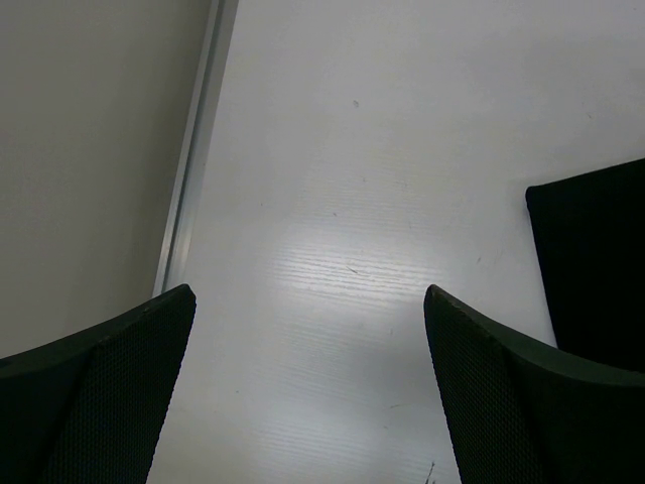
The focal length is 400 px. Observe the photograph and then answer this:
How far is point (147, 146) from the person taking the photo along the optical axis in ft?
1.456

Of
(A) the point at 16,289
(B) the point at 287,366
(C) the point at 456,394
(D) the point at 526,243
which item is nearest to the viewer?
(C) the point at 456,394

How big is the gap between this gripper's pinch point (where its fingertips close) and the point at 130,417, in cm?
7.1

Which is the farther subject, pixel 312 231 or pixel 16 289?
pixel 16 289

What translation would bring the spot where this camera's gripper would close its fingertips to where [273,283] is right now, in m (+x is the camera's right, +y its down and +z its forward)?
(-0.042, 0.021, 0.242)

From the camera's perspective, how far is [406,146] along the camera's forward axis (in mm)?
384

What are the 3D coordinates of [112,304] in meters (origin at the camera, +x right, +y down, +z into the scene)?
(-0.227, 0.063, 0.425)

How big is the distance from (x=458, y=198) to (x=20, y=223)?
46.9 centimetres

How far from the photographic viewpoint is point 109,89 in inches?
17.60

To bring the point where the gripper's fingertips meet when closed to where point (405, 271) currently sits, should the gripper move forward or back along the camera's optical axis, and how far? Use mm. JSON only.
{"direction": "forward", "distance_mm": 217}

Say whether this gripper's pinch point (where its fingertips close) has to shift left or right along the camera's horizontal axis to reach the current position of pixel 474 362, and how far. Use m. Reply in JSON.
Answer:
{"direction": "right", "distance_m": 0.044}

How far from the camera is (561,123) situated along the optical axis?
14.05 inches

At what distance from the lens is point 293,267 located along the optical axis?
0.390 m

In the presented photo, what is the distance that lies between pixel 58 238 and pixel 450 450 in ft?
1.478

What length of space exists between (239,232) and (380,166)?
15.7 cm

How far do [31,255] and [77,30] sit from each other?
0.263m

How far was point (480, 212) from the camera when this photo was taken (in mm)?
360

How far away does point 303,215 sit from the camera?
39.6 centimetres

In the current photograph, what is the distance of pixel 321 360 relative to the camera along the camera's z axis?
371mm

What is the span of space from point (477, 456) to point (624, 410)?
5.6 centimetres

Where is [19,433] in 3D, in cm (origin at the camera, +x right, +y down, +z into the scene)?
(-4.9, 3.1, 6.4)

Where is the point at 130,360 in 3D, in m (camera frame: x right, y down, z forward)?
(-0.049, 0.029, 0.099)

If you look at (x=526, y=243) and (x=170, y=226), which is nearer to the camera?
(x=526, y=243)

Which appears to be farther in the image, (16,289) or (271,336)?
(16,289)

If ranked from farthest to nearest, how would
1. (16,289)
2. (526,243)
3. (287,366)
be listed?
(16,289), (287,366), (526,243)

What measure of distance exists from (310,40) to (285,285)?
263 millimetres

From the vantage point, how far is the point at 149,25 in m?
0.451
